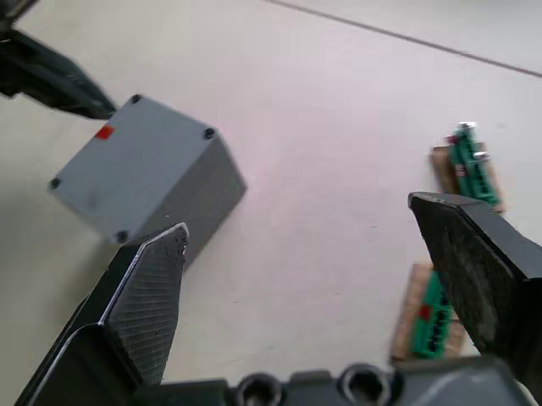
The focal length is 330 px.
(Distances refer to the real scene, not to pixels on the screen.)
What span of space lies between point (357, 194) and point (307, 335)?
81mm

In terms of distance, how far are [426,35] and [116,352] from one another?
27.0 centimetres

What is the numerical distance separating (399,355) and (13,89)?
24.9 cm

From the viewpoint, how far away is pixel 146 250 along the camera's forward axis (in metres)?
0.076

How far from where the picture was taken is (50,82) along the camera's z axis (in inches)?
7.14

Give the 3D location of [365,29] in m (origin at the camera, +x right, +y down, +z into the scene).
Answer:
(0.072, -0.132, 0.250)

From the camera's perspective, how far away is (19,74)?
179 mm

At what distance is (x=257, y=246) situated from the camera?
0.184 m

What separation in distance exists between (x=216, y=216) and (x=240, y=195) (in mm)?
21

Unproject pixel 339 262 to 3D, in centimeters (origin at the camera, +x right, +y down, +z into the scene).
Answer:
(3.5, 3.2, 17.3)

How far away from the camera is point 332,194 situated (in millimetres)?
191

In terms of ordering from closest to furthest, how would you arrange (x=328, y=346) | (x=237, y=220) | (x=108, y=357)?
(x=108, y=357)
(x=328, y=346)
(x=237, y=220)

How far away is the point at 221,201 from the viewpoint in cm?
18.7

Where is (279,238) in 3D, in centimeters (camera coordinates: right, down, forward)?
(0.4, 2.1, 18.5)

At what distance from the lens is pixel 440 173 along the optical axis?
18.3cm

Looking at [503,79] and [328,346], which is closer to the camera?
[328,346]

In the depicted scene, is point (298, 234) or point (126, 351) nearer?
point (126, 351)

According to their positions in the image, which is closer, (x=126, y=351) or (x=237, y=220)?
(x=126, y=351)

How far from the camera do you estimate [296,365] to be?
15.3 centimetres

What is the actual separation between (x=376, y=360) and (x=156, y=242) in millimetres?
118

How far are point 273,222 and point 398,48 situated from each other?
0.523 ft

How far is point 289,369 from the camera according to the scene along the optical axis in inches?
6.01

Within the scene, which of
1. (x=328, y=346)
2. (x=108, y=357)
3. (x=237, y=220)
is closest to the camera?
(x=108, y=357)
